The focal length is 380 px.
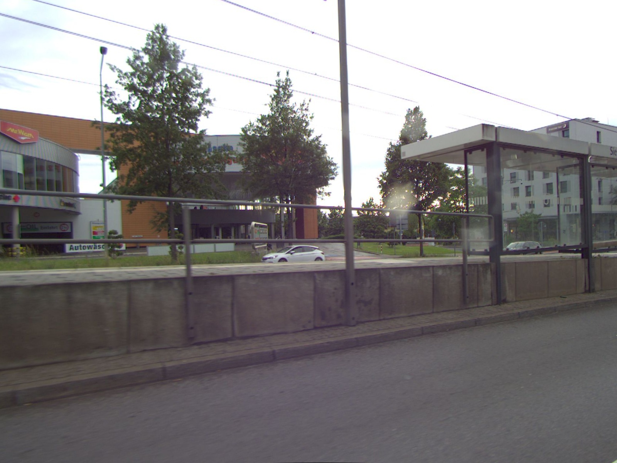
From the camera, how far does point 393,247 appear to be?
146 ft

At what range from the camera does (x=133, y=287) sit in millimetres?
4366

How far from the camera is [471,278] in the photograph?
714cm

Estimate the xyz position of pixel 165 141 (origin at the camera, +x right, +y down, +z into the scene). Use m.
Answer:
(-8.41, -5.09, 22.83)

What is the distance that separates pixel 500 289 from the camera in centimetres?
754

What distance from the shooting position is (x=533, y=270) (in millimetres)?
8130

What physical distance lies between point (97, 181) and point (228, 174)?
3469 cm

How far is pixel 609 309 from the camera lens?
285 inches

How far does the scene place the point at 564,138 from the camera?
864 centimetres

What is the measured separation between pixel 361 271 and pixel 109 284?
3.40 m

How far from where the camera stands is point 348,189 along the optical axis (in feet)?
18.8

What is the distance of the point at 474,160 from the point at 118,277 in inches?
364

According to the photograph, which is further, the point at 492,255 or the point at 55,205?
the point at 55,205

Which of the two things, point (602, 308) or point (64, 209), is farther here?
point (64, 209)

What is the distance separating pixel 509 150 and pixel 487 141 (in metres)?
1.59

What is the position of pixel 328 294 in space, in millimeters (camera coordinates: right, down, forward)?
(297, 898, 5601)

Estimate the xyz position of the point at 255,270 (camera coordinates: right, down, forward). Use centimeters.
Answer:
(-70, 50, 508)

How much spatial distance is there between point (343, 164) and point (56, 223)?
57564 millimetres

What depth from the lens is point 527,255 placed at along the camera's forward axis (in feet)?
29.9

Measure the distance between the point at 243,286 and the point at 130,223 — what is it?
57731mm

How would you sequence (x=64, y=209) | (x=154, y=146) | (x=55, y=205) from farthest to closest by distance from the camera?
1. (x=64, y=209)
2. (x=55, y=205)
3. (x=154, y=146)

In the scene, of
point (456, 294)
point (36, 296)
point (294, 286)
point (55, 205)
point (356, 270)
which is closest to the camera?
point (36, 296)

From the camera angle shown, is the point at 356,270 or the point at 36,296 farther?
the point at 356,270
